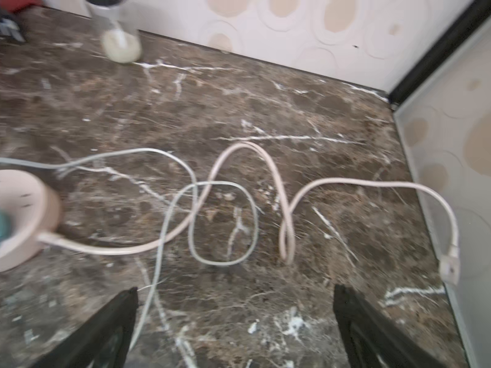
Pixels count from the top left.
Say whether the round power strip at (13, 190) is left of the gripper. Reply YES or NO.
YES.
Going 30 cm along the direction the fingers point: short of the round power strip at (13, 190) still? Reply YES or NO.
NO.
